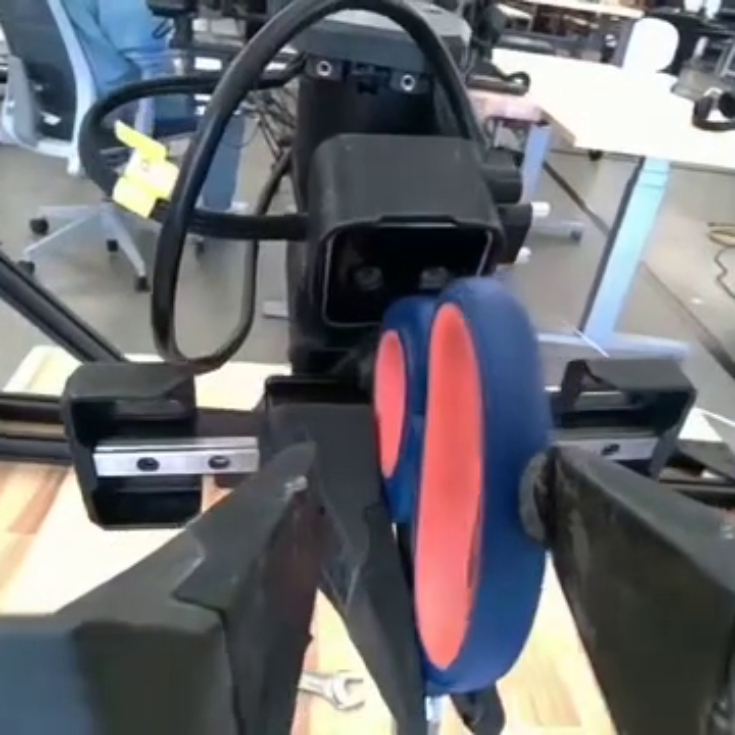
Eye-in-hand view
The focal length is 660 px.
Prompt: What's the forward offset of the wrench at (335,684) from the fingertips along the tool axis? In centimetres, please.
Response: 24

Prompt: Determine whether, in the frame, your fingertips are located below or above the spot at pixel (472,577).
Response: above

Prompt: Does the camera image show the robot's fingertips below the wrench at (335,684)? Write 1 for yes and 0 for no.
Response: 0

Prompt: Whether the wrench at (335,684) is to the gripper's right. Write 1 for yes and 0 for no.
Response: 0

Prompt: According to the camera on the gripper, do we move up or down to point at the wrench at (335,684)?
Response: down

